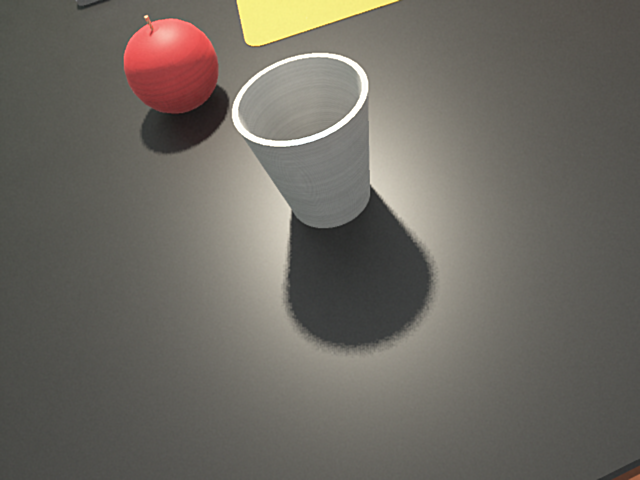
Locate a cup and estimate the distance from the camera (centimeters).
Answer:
(306,109), 32.0 centimeters

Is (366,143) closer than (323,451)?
No

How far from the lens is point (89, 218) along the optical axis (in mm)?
378

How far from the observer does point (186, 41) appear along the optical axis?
0.384 m

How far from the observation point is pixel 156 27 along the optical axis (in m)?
0.387

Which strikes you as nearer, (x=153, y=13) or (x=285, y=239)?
(x=285, y=239)

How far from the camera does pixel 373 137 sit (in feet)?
1.188

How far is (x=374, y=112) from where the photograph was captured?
0.377 meters

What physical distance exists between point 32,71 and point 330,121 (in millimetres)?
365

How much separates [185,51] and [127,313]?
18.9 centimetres

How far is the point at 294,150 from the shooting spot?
0.853 feet

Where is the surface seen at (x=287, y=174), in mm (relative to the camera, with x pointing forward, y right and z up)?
(280, -17, 34)

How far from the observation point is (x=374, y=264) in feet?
0.986

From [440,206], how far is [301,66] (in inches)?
4.45

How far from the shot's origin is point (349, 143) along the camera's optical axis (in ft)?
0.886

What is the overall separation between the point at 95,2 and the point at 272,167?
437mm

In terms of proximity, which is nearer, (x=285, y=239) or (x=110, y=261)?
(x=285, y=239)

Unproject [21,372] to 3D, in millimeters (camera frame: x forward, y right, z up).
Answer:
(311, -173, -77)
